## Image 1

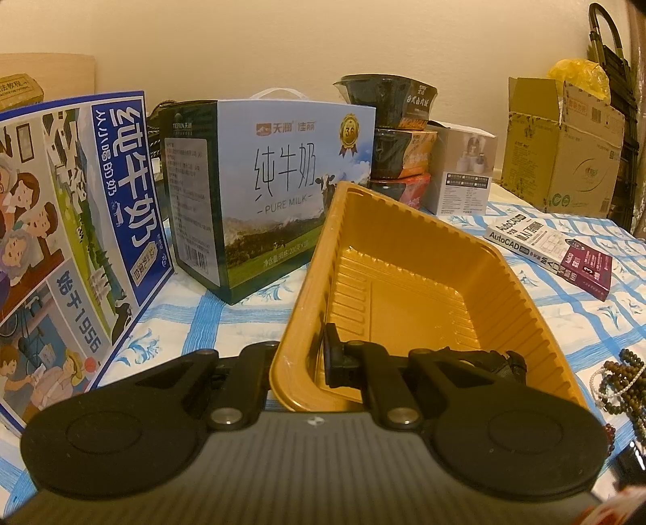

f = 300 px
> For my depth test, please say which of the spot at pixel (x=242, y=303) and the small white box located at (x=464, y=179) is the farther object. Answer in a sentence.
It's the small white box located at (x=464, y=179).
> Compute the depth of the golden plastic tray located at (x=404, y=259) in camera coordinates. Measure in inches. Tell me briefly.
Maybe 13.2 inches.
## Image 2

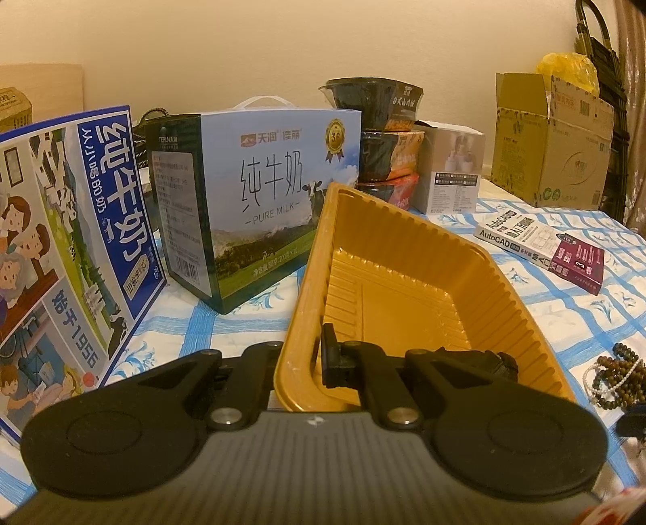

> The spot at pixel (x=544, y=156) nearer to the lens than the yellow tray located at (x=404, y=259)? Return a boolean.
false
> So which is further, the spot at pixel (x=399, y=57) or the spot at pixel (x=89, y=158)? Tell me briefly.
the spot at pixel (x=399, y=57)
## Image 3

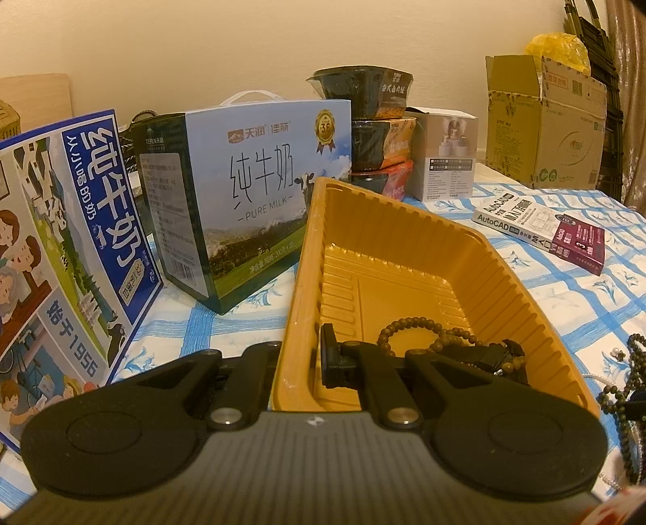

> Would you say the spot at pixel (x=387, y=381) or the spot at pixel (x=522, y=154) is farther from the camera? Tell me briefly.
Looks like the spot at pixel (x=522, y=154).
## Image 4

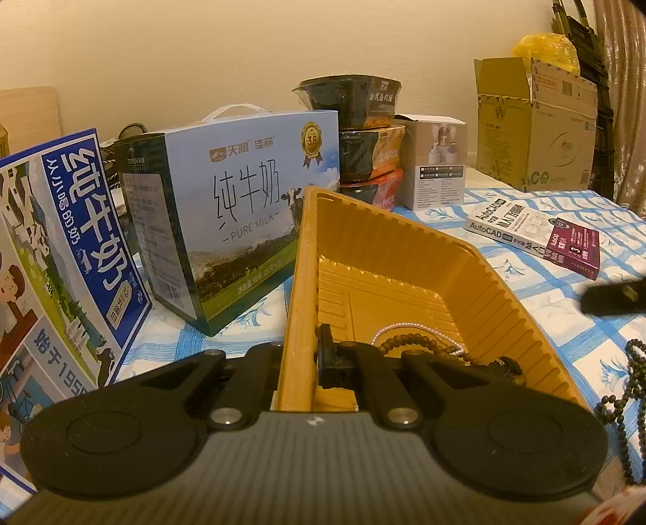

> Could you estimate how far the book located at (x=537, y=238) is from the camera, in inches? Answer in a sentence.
I'd say 15.6 inches.
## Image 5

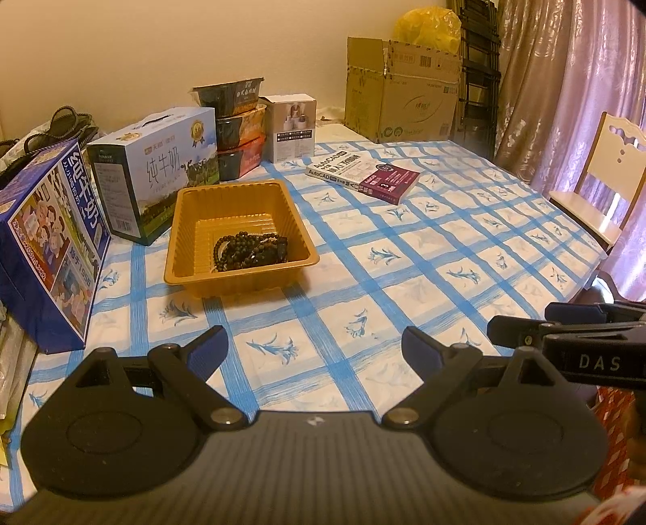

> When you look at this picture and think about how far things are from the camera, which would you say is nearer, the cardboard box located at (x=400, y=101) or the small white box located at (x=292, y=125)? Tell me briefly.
Should be the small white box.
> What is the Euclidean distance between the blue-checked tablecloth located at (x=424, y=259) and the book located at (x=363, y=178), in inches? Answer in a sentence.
I get 11.9 inches.
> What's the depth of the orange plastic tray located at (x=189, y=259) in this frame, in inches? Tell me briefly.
Approximately 18.2 inches.
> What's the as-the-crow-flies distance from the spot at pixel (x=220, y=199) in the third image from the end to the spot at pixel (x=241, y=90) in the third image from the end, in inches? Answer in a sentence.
It's about 35.9 inches.
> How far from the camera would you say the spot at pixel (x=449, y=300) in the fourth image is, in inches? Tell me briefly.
12.3 inches from the camera.
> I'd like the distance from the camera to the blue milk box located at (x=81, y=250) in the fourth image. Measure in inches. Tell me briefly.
Estimated at 8.4 inches.
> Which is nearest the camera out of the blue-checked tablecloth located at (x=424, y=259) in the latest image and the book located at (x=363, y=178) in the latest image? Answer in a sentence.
The closer one is the blue-checked tablecloth.
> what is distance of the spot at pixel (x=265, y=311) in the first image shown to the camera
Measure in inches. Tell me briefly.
About 11.7 inches.
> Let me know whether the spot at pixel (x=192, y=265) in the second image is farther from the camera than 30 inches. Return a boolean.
false
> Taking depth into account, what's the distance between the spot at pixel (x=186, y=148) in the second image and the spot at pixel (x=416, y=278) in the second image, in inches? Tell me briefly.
11.2 inches
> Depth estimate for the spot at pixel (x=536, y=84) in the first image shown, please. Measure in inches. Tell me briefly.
About 24.0 inches.
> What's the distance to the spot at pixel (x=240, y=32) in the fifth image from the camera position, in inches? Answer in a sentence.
The spot at pixel (x=240, y=32) in the fifth image sits about 40.1 inches away.
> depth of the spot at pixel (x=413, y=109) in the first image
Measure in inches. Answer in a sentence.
That's 17.4 inches.
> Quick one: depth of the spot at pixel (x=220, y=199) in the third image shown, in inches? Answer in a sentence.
The camera is 10.3 inches from the spot at pixel (x=220, y=199) in the third image shown.
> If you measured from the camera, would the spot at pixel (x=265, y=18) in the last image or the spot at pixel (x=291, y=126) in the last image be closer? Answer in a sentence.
The nearer one is the spot at pixel (x=291, y=126) in the last image.
